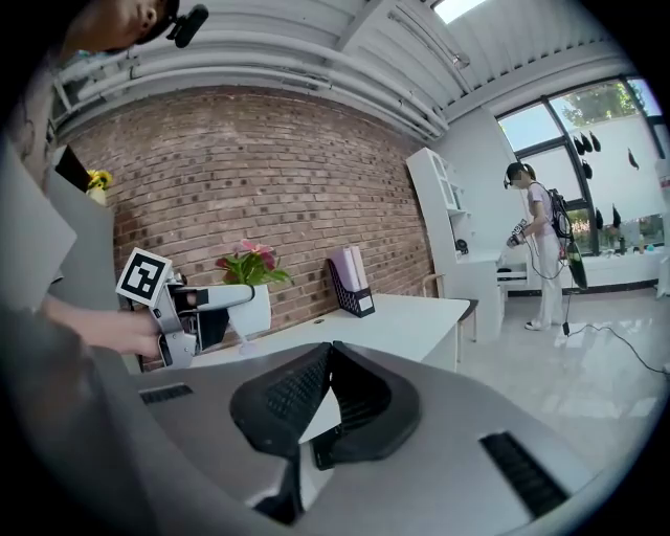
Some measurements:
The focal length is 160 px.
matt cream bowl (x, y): not in the image
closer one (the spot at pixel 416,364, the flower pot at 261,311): the spot at pixel 416,364
